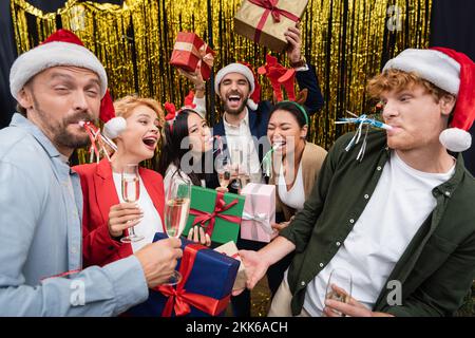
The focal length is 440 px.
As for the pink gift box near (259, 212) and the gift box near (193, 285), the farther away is the pink gift box.
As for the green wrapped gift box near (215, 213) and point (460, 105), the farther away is the green wrapped gift box near (215, 213).
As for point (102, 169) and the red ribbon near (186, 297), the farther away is point (102, 169).
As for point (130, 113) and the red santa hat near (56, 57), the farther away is point (130, 113).
